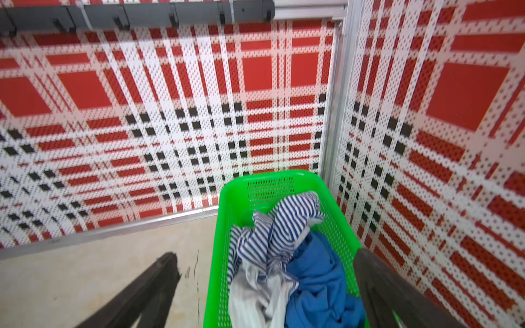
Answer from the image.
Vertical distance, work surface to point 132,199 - 3.0 centimeters
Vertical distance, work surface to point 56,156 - 19.0 centimeters
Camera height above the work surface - 39.4 centimeters
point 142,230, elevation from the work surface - 0.0 centimeters
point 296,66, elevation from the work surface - 33.1 centimeters
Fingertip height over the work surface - 30.1 centimeters
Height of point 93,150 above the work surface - 19.3 centimeters
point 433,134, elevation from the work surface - 26.6 centimeters
